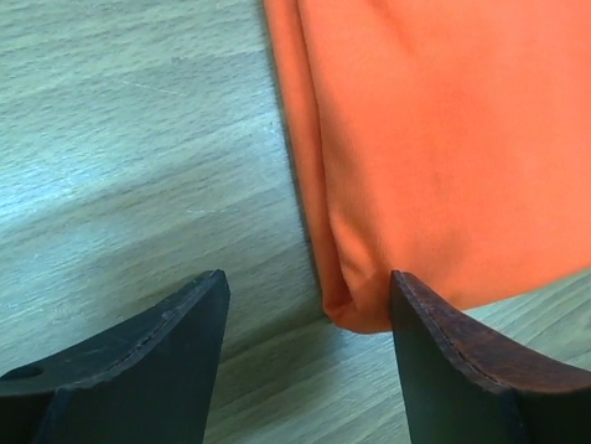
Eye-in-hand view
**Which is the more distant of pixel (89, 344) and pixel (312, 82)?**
pixel (312, 82)

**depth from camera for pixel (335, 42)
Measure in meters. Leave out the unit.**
0.150

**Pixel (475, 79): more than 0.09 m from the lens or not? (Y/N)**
Y

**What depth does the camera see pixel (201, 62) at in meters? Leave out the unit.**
0.153

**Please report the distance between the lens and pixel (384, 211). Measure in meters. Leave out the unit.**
0.151

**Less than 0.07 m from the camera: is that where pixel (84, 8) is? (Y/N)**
N

